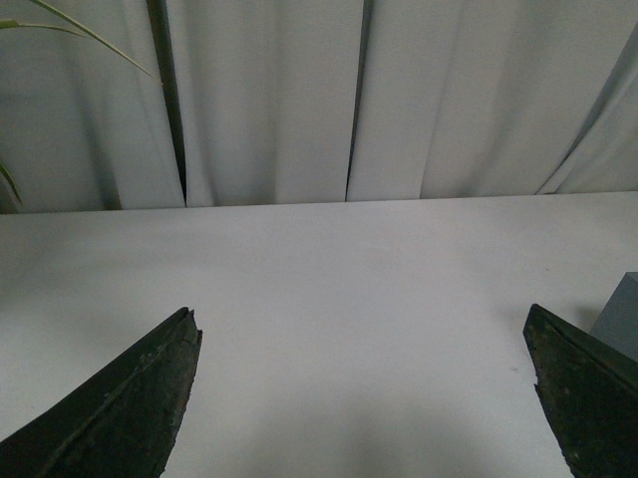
Seen from the camera, the surface at (331, 119) lies at a depth of 46.7 cm.
In camera coordinates, the surface at (595, 107) has a depth of 50.8 cm.
The surface at (22, 408) and the surface at (595, 107) sit about 68.3 cm from each other.
Given the surface at (40, 223) and the surface at (290, 329), the farther one from the lens is the surface at (40, 223).
